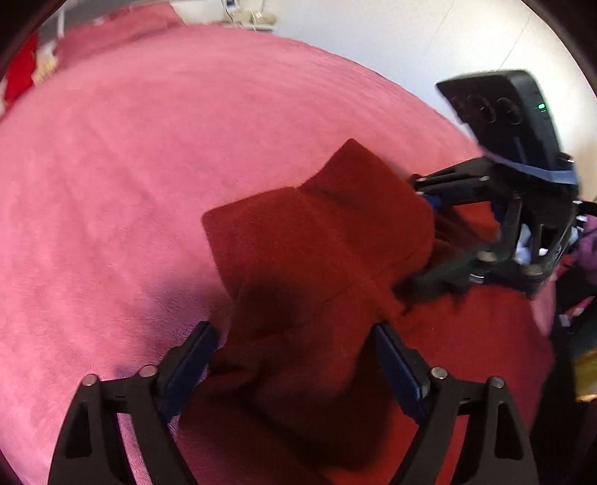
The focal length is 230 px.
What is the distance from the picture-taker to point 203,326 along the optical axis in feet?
0.361

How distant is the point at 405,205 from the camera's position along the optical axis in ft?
0.502

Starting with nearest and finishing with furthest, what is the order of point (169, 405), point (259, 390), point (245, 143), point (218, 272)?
point (169, 405), point (259, 390), point (218, 272), point (245, 143)

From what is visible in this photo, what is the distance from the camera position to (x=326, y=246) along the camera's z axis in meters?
0.136

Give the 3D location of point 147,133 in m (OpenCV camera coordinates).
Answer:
(-0.168, -0.143, 0.192)

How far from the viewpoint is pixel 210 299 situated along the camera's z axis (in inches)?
5.46

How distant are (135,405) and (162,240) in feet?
0.403

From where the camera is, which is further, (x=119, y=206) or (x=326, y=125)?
(x=326, y=125)

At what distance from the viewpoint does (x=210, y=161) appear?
19.1 cm

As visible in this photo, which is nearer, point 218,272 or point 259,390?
point 259,390

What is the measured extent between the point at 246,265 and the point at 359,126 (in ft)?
0.926

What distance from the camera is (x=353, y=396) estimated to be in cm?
11.4

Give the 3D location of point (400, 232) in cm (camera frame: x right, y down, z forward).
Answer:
(7.5, -1.9, 15.1)

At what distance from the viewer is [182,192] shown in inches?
6.64

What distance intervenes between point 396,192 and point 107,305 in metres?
0.222

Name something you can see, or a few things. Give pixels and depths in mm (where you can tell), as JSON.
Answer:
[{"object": "dark red garment", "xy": [317, 261], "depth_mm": 131}, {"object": "purple sleeve", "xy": [586, 243]}, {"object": "pink bedspread", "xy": [131, 168], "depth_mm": 167}]

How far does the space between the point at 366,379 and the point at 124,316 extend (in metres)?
0.157

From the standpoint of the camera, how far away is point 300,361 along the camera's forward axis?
111mm
